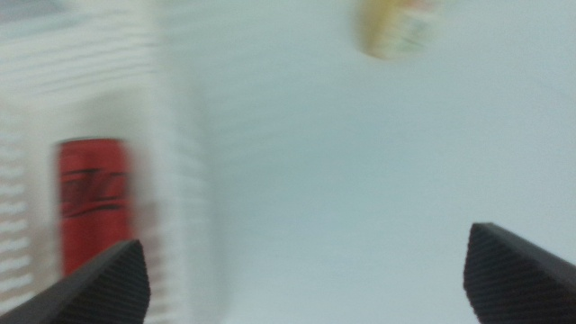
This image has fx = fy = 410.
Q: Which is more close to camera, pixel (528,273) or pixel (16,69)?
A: Pixel (528,273).
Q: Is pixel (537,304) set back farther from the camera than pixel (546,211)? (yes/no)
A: No.
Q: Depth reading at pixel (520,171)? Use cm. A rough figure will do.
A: 38 centimeters.
